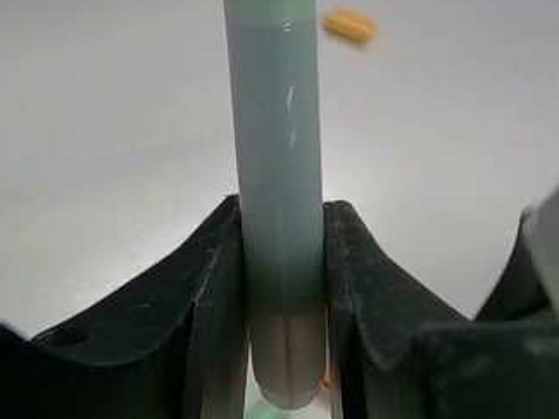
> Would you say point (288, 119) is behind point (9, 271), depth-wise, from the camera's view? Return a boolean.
false
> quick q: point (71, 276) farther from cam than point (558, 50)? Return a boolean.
false
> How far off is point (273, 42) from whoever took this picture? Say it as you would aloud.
ten centimetres
